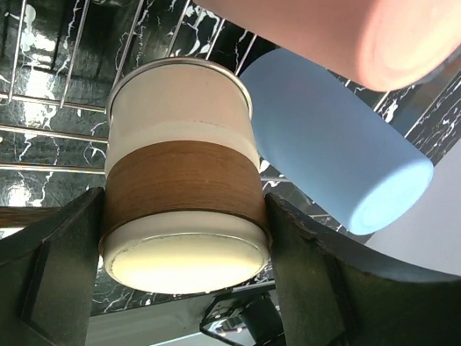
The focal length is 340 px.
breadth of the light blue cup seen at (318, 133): 0.067 m.
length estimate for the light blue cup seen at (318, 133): 0.144 m.
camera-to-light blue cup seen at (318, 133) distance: 0.210 m.
